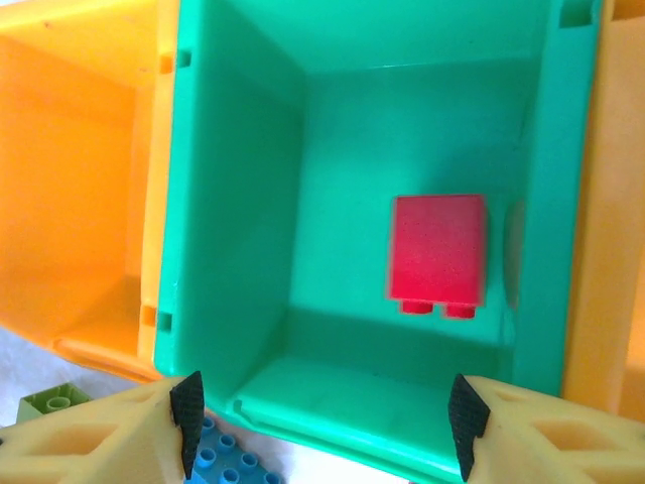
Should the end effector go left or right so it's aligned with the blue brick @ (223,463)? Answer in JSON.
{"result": "left"}
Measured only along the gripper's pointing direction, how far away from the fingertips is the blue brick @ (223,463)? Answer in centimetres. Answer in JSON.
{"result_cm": 6.6}
